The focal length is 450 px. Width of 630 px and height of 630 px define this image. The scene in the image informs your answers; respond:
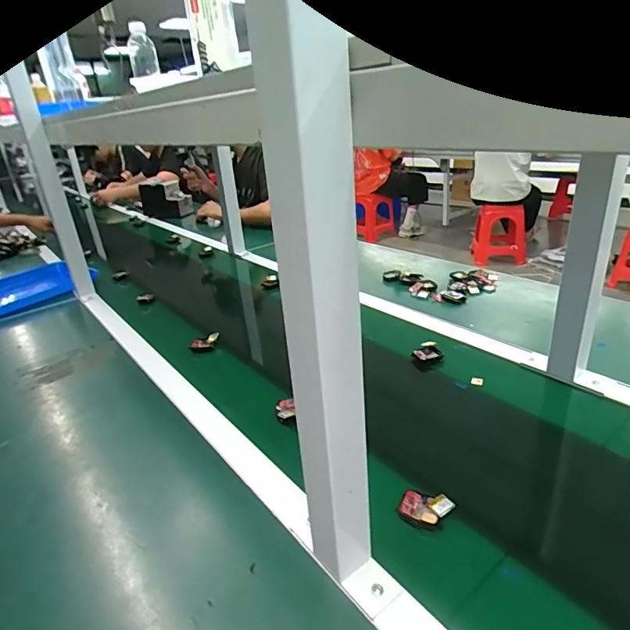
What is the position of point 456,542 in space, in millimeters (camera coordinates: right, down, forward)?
(136, 219, 428)

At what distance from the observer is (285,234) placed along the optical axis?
299 mm

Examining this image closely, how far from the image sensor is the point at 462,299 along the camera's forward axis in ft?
2.981

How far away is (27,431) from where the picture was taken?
62.3 centimetres

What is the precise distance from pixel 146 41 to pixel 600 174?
1.177m

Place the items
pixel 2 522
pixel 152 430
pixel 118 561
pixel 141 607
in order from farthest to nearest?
1. pixel 152 430
2. pixel 2 522
3. pixel 118 561
4. pixel 141 607

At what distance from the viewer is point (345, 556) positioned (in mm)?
389

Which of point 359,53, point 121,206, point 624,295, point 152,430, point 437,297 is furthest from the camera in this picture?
point 624,295

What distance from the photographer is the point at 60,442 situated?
0.608 m

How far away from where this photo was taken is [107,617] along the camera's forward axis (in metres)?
0.388

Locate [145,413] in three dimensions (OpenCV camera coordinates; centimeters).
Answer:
(-24.4, 14.1, 64.3)

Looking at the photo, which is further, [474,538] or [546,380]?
[546,380]

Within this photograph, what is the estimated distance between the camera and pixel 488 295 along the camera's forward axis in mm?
921

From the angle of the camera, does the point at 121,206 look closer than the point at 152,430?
No

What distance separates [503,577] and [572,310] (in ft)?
1.164

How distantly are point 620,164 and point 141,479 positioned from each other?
674 mm

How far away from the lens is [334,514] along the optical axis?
36.3cm

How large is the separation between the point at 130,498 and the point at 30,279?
88.1cm

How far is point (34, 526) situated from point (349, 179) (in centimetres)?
49.8

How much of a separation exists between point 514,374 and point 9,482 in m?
0.702

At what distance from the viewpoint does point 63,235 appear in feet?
3.219

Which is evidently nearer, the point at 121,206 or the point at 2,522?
the point at 2,522

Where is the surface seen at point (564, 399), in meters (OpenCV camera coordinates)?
(0.361, 0.123, 0.644)
